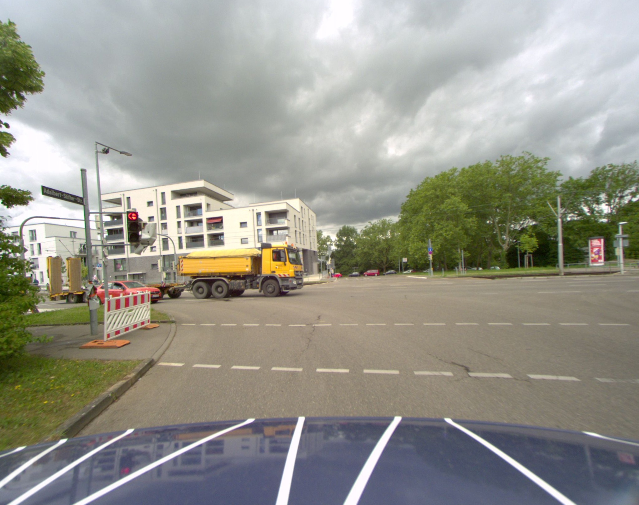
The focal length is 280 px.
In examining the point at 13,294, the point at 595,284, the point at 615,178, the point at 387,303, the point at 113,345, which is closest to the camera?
the point at 13,294

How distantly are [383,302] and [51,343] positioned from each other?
37.5 feet

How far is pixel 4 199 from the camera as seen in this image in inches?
279

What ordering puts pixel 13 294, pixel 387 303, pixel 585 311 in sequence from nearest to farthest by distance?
pixel 13 294, pixel 585 311, pixel 387 303

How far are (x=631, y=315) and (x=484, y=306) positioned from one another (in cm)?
336

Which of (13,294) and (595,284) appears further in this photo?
(595,284)

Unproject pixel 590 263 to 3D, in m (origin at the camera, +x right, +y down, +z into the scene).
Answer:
(36.96, 1.72, 41.67)

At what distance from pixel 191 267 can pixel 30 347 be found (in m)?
13.4

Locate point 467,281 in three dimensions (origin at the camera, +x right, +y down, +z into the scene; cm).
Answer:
(1262, 258, 2533)

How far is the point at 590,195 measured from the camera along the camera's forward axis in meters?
45.9

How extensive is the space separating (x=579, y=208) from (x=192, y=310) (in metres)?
56.7

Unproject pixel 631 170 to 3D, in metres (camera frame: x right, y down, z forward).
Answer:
(43.89, -11.34, 44.41)

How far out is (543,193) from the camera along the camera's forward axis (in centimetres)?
4702

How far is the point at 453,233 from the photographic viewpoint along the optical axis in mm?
44275

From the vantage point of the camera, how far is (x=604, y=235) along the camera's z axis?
4712 centimetres

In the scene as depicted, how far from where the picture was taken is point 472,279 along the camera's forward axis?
27.3 metres

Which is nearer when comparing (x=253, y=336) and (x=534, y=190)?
(x=253, y=336)

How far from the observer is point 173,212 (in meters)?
52.0

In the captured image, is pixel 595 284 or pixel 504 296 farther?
pixel 595 284

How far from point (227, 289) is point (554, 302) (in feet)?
49.7

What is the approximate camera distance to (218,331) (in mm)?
7830

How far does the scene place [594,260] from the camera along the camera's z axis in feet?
135

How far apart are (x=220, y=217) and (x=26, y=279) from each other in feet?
157
